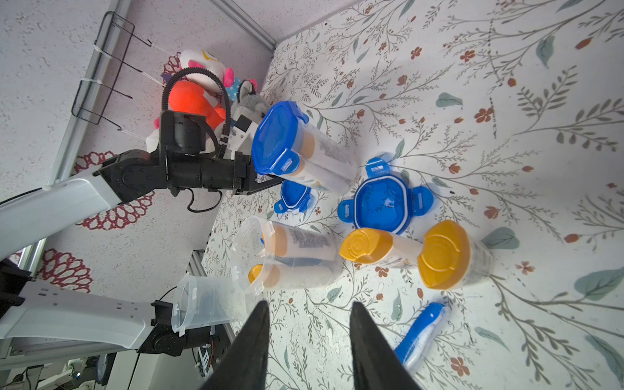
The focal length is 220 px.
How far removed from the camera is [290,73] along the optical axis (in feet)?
1.93

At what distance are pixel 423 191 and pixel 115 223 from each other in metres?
0.80

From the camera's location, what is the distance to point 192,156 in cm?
36.2

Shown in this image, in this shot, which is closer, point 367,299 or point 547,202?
point 547,202

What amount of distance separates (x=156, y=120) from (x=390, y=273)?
2.182 ft

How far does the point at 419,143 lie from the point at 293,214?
251 mm

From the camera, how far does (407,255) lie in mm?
194

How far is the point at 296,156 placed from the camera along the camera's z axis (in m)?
0.25

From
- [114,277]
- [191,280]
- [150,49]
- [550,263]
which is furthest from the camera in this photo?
[114,277]

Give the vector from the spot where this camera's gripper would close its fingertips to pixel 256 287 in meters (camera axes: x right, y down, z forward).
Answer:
(-0.057, 0.045, 0.137)

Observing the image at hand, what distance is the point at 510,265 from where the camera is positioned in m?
0.20

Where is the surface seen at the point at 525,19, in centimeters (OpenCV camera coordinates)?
(23.2, -17.2, 23.4)

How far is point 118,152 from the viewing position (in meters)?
0.60

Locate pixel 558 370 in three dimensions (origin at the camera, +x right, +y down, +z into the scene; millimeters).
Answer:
(187, 126, 164)

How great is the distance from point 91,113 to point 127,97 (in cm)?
8.6

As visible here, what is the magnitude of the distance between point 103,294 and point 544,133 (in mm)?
1020

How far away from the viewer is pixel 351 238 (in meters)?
0.18

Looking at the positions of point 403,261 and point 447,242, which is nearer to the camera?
point 447,242

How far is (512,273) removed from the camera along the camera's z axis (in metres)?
0.19

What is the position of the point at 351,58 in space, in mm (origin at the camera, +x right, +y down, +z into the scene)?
(81, -240, 422)

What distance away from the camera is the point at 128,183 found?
0.32 m

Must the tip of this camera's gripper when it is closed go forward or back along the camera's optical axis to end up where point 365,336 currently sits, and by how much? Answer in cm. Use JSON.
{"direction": "back", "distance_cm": 2.2}

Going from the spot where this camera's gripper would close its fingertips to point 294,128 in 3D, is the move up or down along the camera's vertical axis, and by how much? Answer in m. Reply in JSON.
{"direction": "up", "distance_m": 0.115}

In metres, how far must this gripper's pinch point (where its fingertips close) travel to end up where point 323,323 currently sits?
0.26

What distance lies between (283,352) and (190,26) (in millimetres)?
806

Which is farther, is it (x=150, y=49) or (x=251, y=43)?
(x=251, y=43)

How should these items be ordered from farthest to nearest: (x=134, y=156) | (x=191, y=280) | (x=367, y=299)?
1. (x=191, y=280)
2. (x=134, y=156)
3. (x=367, y=299)
